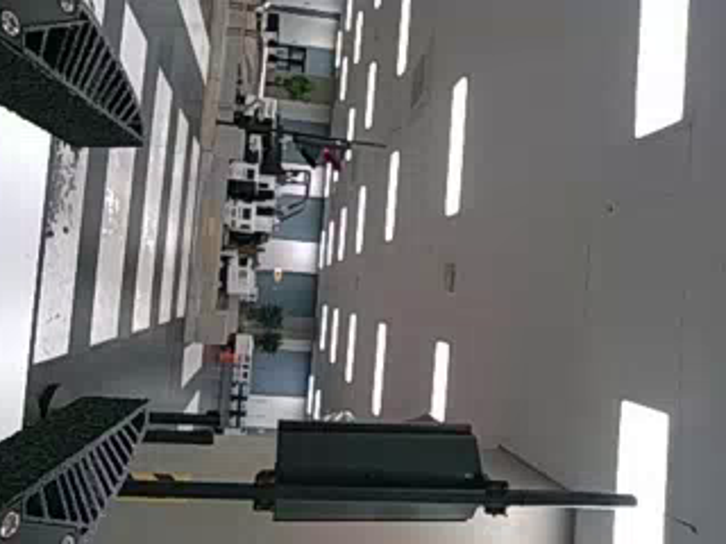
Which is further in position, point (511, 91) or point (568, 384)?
point (511, 91)

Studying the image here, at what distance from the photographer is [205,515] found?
2.234m

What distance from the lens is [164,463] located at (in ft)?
8.118

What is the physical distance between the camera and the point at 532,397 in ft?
9.827

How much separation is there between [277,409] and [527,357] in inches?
447.16

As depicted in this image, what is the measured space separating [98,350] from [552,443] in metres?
2.838

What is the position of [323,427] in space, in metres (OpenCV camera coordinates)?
(-0.142, 0.545, 1.723)

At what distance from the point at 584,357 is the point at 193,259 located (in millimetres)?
5254

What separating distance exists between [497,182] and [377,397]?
3.852 m

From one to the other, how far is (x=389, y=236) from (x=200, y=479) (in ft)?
16.256

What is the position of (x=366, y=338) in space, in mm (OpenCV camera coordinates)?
(37, 1034, 7656)

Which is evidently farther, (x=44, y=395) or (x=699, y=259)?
(x=44, y=395)

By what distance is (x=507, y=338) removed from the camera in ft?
11.072

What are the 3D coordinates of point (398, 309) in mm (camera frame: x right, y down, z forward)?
(418, 459, 6099)

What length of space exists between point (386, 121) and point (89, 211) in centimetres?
562.7

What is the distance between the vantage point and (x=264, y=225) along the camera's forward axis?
10.049 m

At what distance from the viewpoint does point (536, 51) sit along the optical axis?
10.972 ft

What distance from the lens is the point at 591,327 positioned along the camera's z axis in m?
2.524

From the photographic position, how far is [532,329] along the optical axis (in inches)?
121.41

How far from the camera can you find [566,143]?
9.503 feet

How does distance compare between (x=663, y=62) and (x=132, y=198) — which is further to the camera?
(x=132, y=198)

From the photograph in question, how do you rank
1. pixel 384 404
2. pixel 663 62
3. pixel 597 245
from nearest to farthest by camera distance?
pixel 663 62, pixel 597 245, pixel 384 404

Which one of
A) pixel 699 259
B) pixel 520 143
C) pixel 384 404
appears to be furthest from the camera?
pixel 384 404
